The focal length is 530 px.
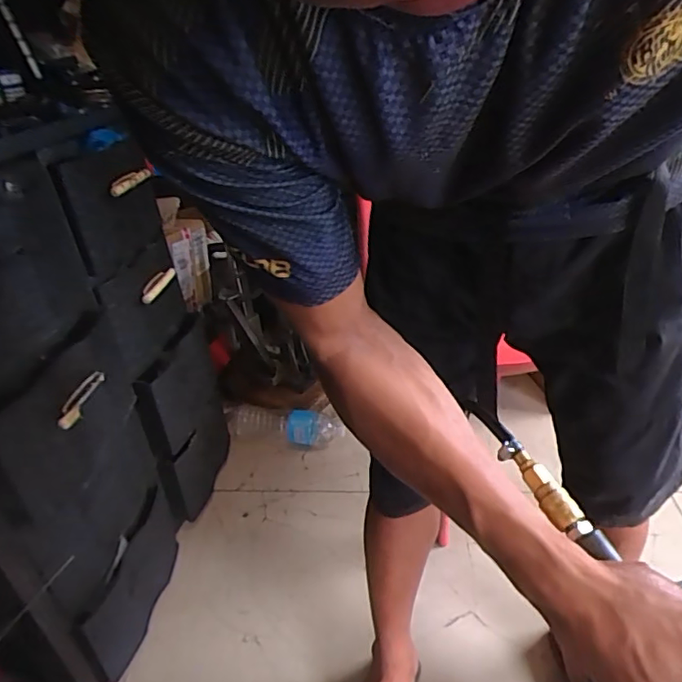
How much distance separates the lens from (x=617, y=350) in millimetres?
533

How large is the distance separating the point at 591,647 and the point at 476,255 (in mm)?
359

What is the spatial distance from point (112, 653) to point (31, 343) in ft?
1.80

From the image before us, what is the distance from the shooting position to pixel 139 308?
3.433 feet

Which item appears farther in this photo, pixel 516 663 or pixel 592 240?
pixel 516 663

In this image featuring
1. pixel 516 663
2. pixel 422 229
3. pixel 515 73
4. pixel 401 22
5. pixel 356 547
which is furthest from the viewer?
pixel 356 547

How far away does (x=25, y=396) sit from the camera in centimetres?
70.9

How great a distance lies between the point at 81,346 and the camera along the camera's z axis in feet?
2.65

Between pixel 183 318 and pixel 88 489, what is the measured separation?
0.49 meters

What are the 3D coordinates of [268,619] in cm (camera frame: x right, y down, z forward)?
(-13.9, 53.4, 101.6)

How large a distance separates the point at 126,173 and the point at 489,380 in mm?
747

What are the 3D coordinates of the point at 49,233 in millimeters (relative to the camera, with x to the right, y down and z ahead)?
(-405, -149, 736)

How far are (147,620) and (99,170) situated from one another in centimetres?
81.3

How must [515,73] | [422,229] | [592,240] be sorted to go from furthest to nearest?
[422,229]
[592,240]
[515,73]

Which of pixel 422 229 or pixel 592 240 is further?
pixel 422 229

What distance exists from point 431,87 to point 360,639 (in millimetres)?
1007

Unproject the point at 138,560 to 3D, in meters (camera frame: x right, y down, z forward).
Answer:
(-0.370, 0.400, 0.968)

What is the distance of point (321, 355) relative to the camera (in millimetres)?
400

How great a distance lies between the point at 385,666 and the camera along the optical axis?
2.664 ft

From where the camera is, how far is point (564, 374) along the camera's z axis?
0.61 meters

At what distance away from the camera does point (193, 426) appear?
1188 millimetres

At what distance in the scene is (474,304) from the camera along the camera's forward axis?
0.57 m

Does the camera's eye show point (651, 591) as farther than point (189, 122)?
Yes
